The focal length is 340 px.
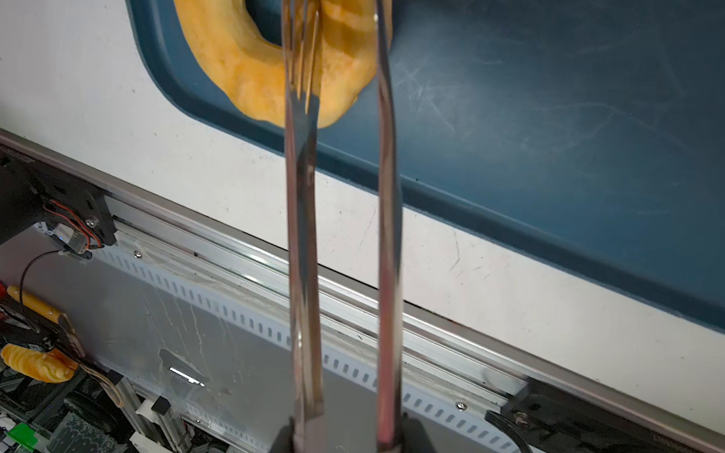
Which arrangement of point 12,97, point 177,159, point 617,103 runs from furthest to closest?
point 12,97, point 177,159, point 617,103

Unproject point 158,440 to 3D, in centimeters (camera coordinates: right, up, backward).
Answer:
(-50.2, -49.0, -78.7)

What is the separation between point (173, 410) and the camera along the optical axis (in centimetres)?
64.4

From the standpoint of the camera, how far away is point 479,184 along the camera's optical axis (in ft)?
0.612

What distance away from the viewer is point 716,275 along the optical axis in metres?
0.174

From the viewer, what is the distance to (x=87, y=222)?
0.331 meters

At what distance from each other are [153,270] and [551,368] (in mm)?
392

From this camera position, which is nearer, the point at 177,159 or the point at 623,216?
the point at 623,216

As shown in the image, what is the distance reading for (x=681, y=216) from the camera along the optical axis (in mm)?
164

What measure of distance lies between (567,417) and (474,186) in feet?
0.651

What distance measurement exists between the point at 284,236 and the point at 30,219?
0.927 ft

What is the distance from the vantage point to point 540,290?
0.217 m

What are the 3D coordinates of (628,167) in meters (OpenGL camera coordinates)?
(0.118, 0.024, -0.160)

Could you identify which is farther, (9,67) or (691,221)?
(9,67)

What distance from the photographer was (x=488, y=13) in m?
0.145

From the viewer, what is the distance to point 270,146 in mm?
206

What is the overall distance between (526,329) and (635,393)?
93 mm
